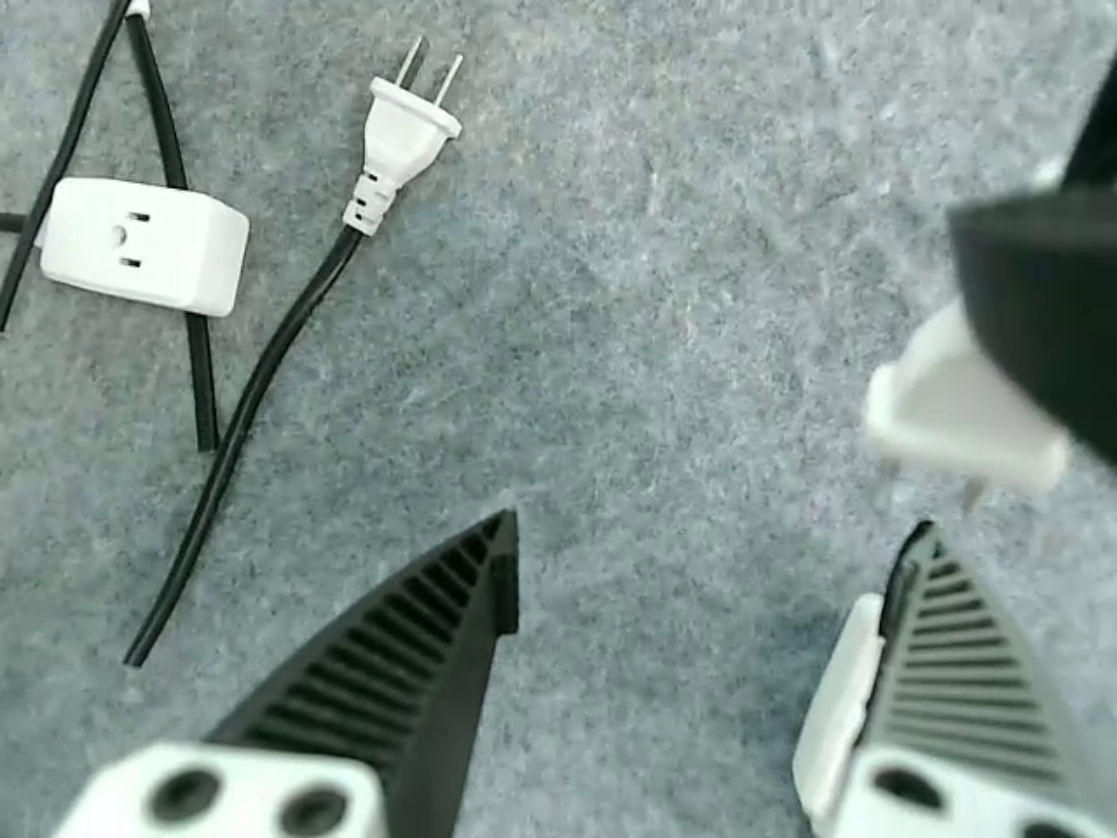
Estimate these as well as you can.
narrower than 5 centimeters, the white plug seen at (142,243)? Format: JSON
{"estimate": true}

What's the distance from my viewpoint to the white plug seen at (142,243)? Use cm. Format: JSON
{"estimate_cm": 20.1}

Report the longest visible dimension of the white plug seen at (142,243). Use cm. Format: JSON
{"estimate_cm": 5.1}

